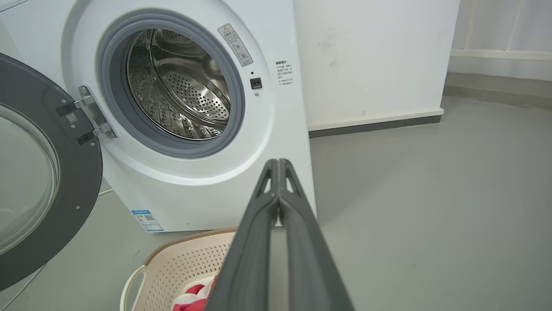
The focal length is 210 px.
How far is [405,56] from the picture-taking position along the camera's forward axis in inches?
35.44

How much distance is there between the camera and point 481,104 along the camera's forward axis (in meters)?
1.101

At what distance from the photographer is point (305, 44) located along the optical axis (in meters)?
0.911

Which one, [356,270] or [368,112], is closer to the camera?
[356,270]

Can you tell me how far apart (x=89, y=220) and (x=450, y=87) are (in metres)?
2.009

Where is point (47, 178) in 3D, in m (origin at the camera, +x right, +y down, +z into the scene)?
(-0.480, 0.052, 0.436)

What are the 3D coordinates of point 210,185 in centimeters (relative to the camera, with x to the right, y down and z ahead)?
(-18.0, 8.8, 60.6)

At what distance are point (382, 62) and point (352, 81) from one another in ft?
0.465

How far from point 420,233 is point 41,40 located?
41.06 inches

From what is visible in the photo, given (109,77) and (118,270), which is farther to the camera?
(118,270)

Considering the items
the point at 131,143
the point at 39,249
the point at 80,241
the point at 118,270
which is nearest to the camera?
the point at 39,249

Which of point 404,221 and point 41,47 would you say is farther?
point 404,221

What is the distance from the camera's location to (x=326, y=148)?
1.051 meters

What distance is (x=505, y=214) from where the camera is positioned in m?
0.589

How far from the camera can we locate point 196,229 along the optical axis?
73.2 cm

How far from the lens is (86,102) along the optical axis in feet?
1.635

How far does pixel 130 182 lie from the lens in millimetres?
629

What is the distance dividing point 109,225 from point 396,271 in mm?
1070

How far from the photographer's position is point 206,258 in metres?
0.598

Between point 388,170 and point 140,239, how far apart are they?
98.5 centimetres

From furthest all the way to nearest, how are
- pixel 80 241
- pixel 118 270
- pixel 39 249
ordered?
pixel 80 241 → pixel 118 270 → pixel 39 249

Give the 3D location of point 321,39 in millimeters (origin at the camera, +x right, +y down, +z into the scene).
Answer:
(201, -482, 898)

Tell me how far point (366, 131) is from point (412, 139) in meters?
0.213
